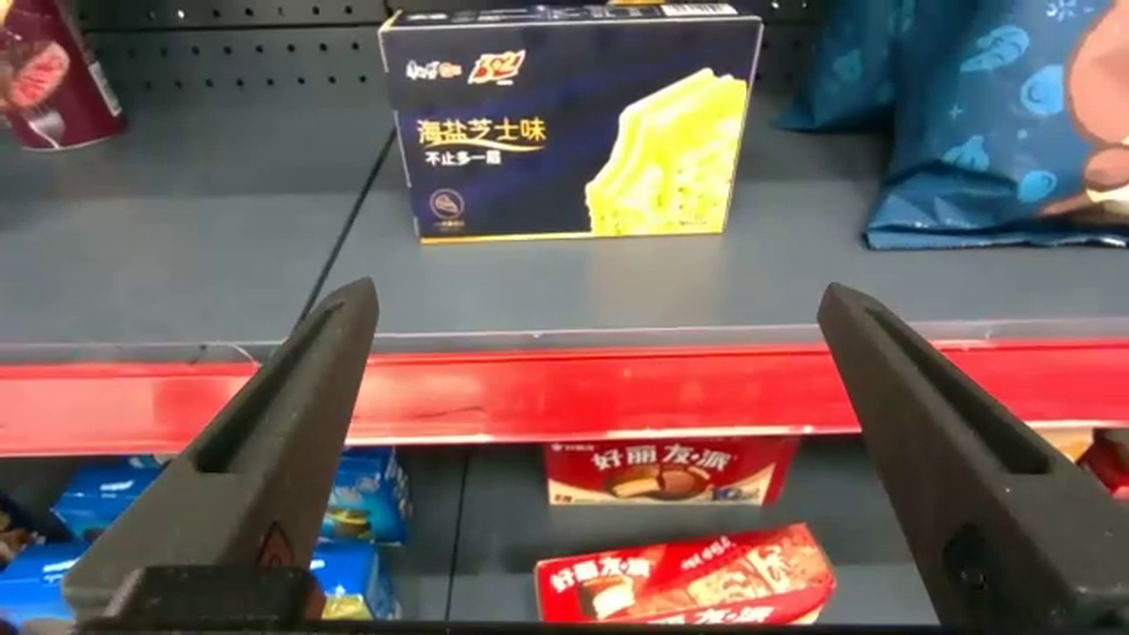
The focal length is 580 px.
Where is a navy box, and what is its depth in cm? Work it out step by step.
Location: (574, 119)
Endpoints: (396, 128), (745, 117)
Span in the image = sqrt((745 - 396)^2 + (128 - 117)^2) = 349 px
Real span ≈ 17.8 cm
Depth = focal length * real span / span in the image = 580 * 17.8 / 349 = 29.6 cm
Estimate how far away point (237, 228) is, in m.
0.34
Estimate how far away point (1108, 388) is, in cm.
26.1
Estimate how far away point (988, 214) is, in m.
0.28
